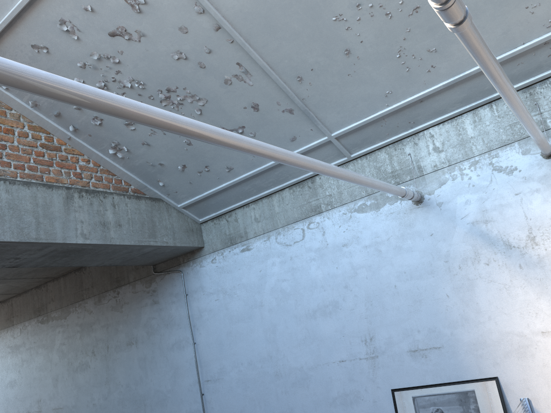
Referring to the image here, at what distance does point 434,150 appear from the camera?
16.6 feet

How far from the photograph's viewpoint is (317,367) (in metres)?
5.63

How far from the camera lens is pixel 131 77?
15.8ft

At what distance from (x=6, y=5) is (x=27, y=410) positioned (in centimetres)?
797

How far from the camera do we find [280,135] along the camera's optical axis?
5366 millimetres

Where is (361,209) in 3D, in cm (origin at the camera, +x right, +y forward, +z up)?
(99, 548, -3)

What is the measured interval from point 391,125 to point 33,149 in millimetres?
3955

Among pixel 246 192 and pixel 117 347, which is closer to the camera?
pixel 246 192

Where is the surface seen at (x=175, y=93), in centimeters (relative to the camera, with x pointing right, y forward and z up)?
(-104, 497, 117)

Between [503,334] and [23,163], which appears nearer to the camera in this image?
[503,334]

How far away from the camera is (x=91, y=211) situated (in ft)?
18.2

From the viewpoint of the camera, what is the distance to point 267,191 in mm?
6219

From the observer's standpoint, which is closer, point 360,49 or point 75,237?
point 360,49

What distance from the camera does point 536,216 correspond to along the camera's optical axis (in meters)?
4.44

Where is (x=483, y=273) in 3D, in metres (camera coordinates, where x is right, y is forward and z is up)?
(2.03, 4.66, -0.66)

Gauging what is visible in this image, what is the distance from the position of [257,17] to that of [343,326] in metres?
3.43

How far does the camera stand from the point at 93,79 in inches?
192

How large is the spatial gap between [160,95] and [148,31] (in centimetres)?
76

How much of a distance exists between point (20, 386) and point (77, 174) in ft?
20.0

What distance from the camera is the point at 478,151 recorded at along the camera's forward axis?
479 cm

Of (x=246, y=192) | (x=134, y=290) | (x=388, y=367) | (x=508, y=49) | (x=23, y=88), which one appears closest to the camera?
(x=23, y=88)

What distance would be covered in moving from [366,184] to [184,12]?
2191 millimetres

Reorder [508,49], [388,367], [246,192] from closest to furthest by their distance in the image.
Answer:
1. [508,49]
2. [388,367]
3. [246,192]
